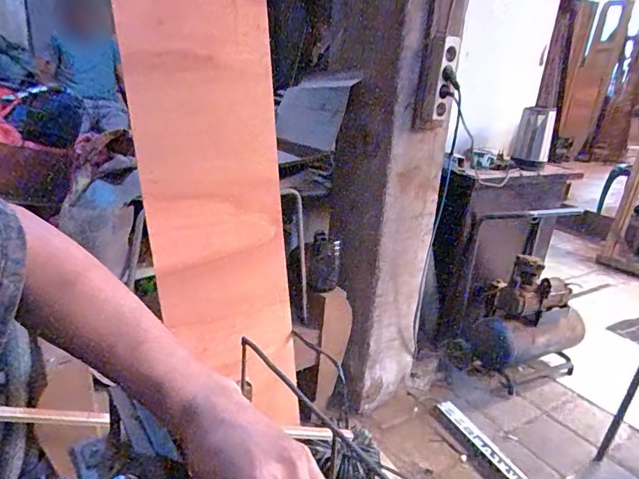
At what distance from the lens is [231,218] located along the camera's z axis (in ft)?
3.562

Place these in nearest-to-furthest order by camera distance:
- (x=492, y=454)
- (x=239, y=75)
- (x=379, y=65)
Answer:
(x=239, y=75) < (x=379, y=65) < (x=492, y=454)

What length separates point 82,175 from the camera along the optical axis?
1148mm

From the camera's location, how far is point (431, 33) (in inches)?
53.08

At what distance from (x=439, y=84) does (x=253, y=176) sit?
0.526 metres

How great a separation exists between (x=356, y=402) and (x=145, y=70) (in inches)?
45.60

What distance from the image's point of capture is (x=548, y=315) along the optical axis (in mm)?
1696

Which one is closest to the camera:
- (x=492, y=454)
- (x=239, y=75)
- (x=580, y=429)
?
(x=239, y=75)

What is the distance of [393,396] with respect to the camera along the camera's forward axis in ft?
5.183

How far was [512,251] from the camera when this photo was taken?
1.798 m

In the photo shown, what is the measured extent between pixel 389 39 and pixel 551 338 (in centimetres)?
126.9

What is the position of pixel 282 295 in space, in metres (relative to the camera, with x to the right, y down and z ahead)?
(-0.097, 0.148, 1.181)

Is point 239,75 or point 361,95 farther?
point 361,95

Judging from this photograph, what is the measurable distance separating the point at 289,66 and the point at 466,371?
53.39 inches

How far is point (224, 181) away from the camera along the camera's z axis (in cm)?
107.4

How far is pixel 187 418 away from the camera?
0.985 feet

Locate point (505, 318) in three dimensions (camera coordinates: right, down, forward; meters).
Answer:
(0.723, 0.307, 1.738)

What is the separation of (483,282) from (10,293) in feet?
5.844

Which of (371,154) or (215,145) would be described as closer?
(215,145)

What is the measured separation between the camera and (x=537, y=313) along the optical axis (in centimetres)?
167.5

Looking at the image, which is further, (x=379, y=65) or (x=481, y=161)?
(x=481, y=161)

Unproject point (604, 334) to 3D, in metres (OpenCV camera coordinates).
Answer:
(1.430, 0.478, 2.249)

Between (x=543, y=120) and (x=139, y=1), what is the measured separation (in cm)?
155.1
